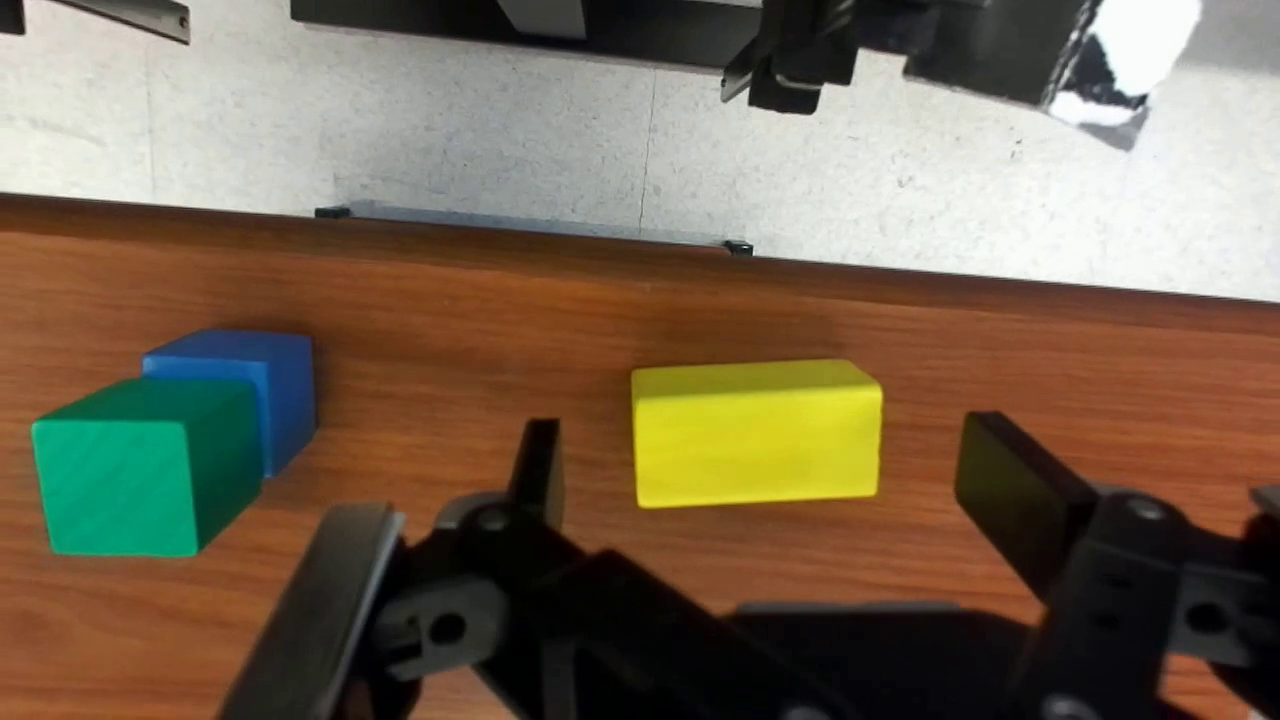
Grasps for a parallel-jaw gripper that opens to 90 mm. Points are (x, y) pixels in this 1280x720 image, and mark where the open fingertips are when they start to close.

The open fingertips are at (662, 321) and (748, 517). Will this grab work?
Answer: Yes

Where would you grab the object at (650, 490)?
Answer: [[740, 327], [747, 511]]

